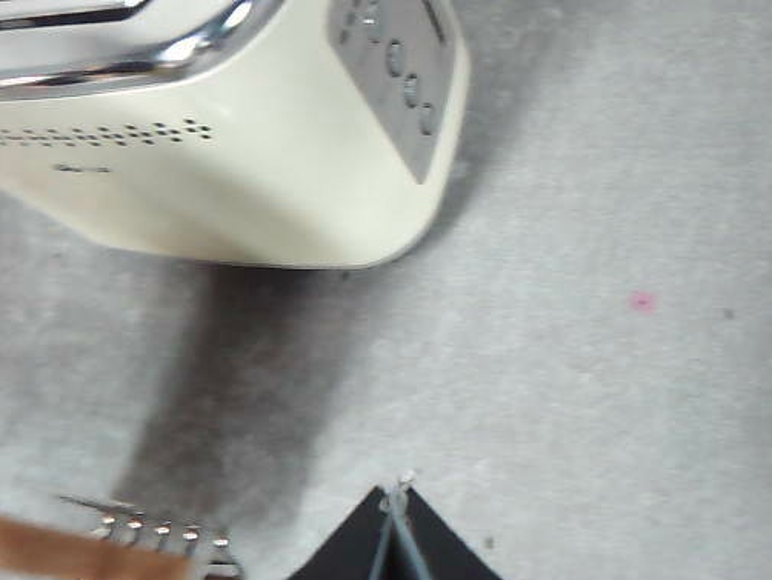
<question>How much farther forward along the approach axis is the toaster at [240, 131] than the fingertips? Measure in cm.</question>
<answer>14.5</answer>
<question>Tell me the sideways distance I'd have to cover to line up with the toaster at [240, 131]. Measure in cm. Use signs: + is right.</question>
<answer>-5.8</answer>
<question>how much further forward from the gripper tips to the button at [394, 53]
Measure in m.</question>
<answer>0.191</answer>
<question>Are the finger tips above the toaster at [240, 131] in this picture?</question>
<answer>no</answer>
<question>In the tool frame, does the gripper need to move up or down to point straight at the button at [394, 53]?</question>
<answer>up</answer>
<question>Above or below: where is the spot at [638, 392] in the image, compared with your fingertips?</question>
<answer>above</answer>
